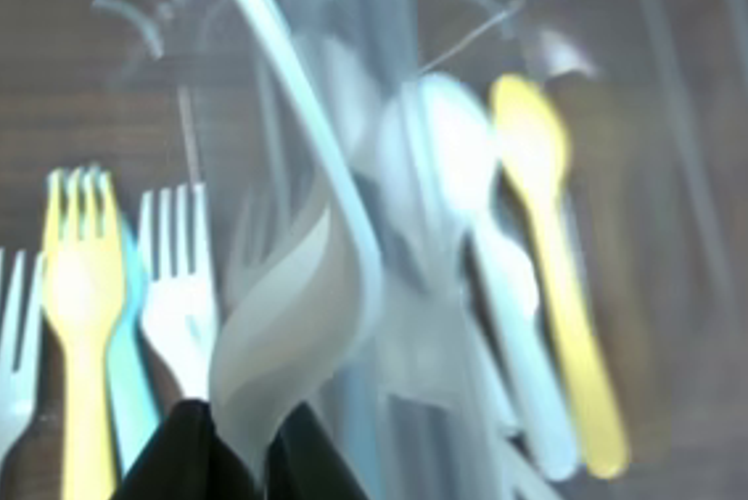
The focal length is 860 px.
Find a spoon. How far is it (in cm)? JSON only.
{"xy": [532, 138], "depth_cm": 34.5}
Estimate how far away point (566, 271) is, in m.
0.341
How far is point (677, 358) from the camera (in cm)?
35.9
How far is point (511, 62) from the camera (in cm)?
36.3
